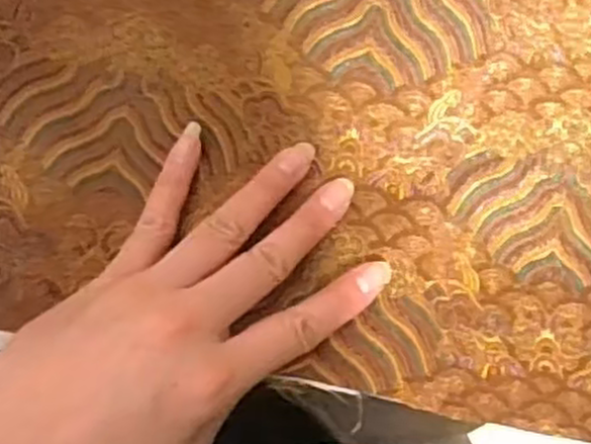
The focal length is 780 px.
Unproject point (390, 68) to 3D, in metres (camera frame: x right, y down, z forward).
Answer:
(0.041, -0.066, 0.333)

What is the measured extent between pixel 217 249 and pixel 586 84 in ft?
0.57

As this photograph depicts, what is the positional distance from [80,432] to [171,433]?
0.03m

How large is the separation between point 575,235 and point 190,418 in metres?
0.18

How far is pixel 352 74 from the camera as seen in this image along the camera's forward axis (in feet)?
1.09

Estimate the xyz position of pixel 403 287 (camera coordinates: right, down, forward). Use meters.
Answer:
(0.045, 0.027, 0.325)

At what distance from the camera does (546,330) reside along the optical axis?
12.62 inches

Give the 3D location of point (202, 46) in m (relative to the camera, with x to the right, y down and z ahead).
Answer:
(-0.038, -0.073, 0.325)

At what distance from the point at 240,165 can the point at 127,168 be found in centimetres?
4.6

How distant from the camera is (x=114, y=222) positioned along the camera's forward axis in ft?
1.06

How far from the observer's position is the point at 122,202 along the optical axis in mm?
325

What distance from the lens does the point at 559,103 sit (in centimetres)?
33.3

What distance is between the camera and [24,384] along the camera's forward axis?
27.0 centimetres

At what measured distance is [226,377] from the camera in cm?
27.4

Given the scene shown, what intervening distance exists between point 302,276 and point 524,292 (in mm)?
94

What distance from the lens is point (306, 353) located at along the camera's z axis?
0.31 m

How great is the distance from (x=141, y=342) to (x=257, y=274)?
0.05 metres

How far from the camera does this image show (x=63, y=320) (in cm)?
28.7
